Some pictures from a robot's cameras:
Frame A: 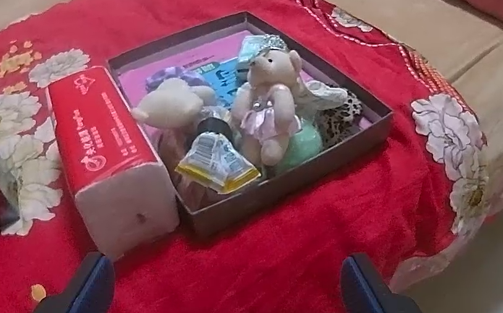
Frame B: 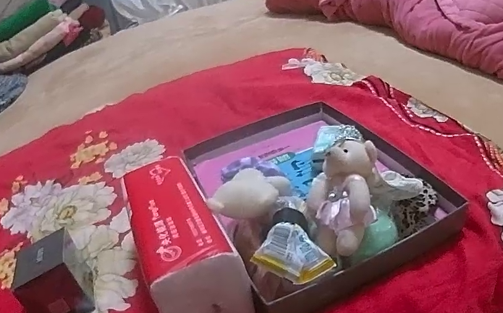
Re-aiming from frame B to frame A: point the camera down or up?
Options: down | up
down
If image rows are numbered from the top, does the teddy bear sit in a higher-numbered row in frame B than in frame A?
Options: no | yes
yes
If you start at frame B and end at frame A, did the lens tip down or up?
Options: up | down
down
